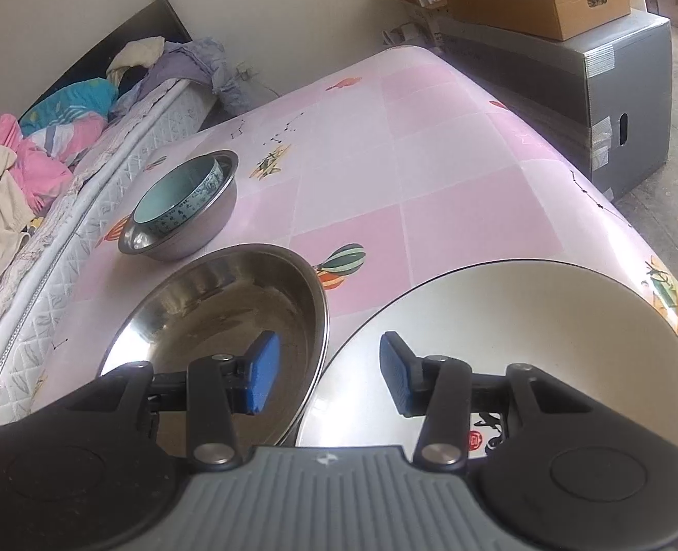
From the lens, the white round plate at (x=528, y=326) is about 176 mm away.
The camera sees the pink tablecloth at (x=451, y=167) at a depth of 309 mm.
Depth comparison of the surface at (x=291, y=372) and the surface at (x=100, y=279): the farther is the surface at (x=100, y=279).
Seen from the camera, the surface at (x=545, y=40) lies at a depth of 571 mm.
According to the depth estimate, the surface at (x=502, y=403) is 84 mm from the camera.
